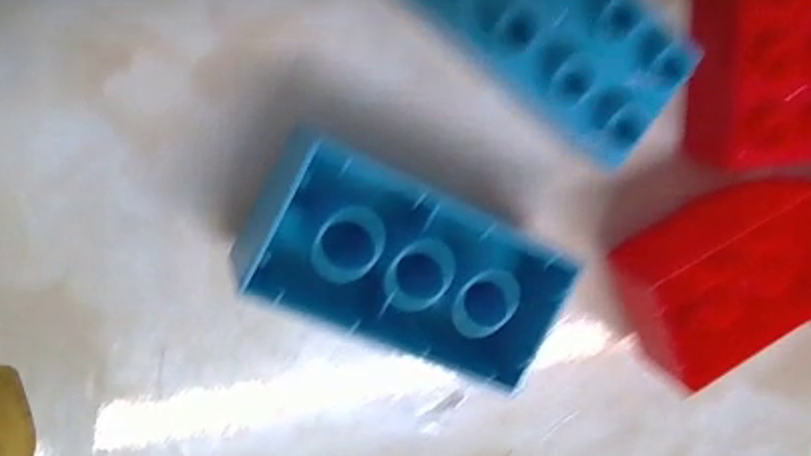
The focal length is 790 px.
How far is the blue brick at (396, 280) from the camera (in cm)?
15.4
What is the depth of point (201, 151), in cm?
15.9
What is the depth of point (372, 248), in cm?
15.0
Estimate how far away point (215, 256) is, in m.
0.163
